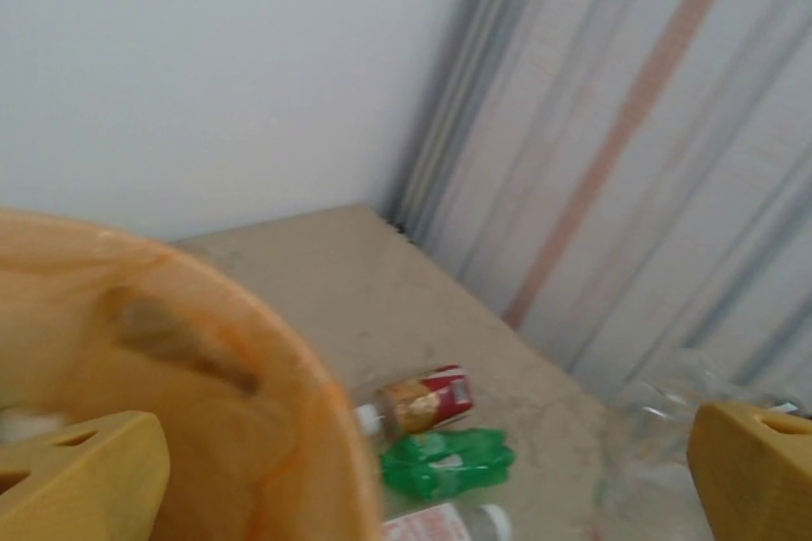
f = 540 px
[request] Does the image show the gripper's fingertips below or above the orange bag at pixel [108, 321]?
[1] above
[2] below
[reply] 2
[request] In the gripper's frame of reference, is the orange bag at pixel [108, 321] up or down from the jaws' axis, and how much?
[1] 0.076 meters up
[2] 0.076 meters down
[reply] 2
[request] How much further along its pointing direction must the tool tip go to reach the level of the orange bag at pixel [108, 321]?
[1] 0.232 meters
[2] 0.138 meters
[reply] 2
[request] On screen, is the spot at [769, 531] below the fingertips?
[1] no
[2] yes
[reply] 2
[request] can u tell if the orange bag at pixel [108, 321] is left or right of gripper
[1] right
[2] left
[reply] 2
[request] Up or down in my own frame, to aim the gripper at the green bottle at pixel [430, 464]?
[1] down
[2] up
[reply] 1
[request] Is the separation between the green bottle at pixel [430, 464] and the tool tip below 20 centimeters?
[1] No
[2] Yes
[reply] 1
